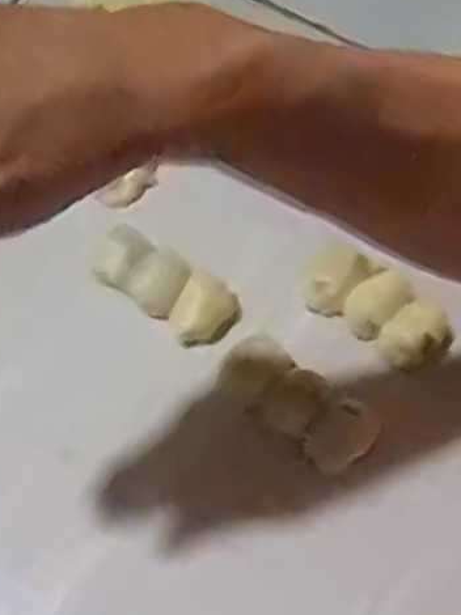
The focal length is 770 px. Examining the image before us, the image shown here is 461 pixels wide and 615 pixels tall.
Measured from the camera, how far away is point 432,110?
0.248 metres

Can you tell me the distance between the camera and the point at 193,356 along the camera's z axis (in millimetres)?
461

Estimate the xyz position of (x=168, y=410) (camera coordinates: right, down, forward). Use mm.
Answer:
(-36, 60, 440)

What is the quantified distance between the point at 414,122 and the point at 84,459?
0.254 metres

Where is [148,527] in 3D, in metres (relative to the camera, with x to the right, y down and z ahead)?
(-0.044, 0.119, 0.403)

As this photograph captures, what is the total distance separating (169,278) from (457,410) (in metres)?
0.188

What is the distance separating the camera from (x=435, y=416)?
1.513 ft

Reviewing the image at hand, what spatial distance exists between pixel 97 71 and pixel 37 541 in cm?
28.0

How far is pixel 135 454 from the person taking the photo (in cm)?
42.3

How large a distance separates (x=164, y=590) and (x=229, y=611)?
0.036 m

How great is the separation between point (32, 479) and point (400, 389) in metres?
0.220

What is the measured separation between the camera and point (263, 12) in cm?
61.9

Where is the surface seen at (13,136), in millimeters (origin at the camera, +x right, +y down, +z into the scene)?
(-52, -40, 187)

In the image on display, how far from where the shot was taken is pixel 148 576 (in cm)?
39.4

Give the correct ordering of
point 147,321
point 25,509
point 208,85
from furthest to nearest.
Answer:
point 147,321 > point 25,509 > point 208,85

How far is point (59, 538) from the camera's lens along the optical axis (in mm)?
395

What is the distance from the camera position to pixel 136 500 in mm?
409

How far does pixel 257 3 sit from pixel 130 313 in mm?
287

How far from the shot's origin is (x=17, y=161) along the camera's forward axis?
19.0 centimetres

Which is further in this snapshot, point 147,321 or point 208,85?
point 147,321

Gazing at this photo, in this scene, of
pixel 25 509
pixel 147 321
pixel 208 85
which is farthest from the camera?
pixel 147 321
